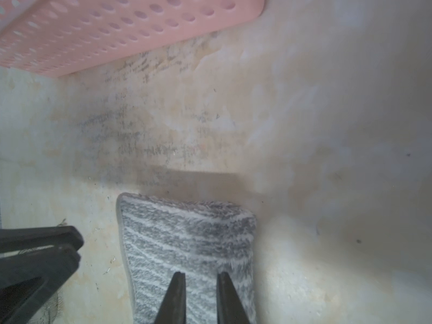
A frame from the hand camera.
**Which direction, left or right, aligns the end effector with the square dishcloth at column 189, row 238?**
Left

**Along the approach direction, how far is the square dishcloth at column 189, row 238 past the fingertips, in centimeters?**
2.3 centimeters

